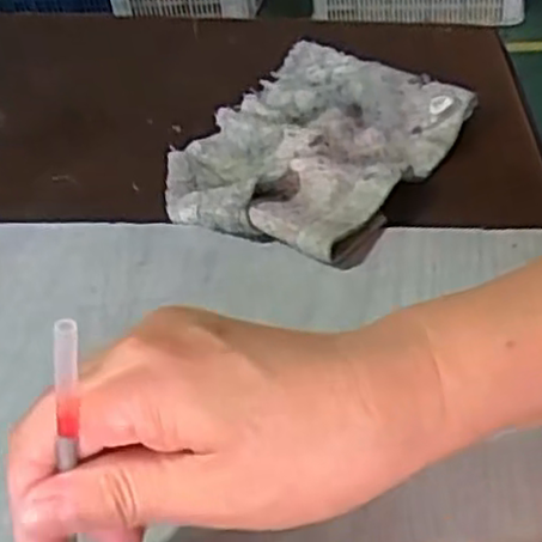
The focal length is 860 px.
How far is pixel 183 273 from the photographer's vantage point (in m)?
0.435

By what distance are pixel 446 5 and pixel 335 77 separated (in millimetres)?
1899

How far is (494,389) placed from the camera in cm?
25.3

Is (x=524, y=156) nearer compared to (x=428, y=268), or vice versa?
(x=428, y=268)

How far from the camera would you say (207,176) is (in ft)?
1.656

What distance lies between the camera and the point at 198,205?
1.522 feet

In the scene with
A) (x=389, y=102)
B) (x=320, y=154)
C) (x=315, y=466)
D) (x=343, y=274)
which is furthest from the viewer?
(x=389, y=102)

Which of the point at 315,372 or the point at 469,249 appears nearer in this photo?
the point at 315,372

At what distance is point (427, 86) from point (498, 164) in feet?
0.236

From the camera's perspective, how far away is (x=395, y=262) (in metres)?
0.429

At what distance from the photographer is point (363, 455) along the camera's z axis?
23.8cm

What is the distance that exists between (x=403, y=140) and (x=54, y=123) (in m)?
0.233

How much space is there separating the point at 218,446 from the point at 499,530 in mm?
127

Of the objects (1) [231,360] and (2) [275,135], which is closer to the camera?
(1) [231,360]

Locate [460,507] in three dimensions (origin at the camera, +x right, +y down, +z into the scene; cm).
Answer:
(6.9, 8.7, 30.9)

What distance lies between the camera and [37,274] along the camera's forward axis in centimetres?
44.8

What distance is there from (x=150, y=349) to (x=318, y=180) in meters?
0.246

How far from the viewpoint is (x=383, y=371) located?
0.245 m

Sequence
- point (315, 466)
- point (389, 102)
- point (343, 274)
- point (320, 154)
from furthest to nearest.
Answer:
point (389, 102), point (320, 154), point (343, 274), point (315, 466)

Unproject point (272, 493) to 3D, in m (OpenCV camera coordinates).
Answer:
(0.000, 0.062, 0.236)

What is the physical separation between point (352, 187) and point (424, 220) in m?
0.042

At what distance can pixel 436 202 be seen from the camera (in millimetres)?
464

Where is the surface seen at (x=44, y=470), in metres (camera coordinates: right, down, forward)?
(-0.066, 0.058, 0.247)
